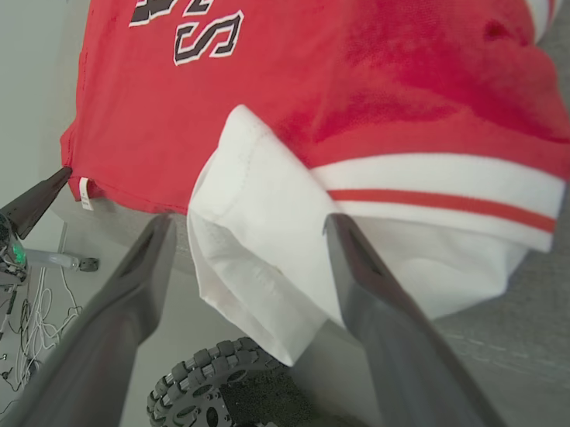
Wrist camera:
Guess how far pixel (x=233, y=89) is from the lens.
about 19.0 cm
Need depth of pixel (x=297, y=87) from the camera.
about 15.8 cm
How much is the distance from pixel (x=297, y=87) to pixel (x=283, y=219)?
about 6.5 cm
depth from camera for pixel (x=569, y=74)
about 10.2 cm
